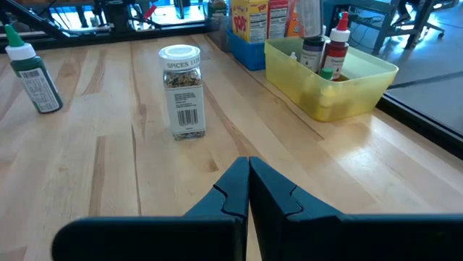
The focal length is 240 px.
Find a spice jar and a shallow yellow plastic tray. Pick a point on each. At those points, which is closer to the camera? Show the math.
Spice jar: pixel (181, 59), depth ~ 24.1 cm
Shallow yellow plastic tray: pixel (331, 101), depth ~ 30.9 cm
Comparison: 24.1 < 30.9
Closer: spice jar
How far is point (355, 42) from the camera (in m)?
2.817
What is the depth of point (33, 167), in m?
0.263
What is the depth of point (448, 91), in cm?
208.9
